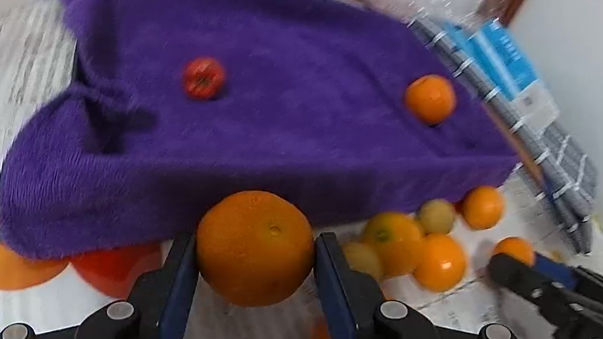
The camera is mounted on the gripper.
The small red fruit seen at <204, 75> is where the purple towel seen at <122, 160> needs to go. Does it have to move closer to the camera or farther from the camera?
farther
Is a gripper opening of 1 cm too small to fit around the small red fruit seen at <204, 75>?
Yes
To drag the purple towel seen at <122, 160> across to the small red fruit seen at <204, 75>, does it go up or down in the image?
up
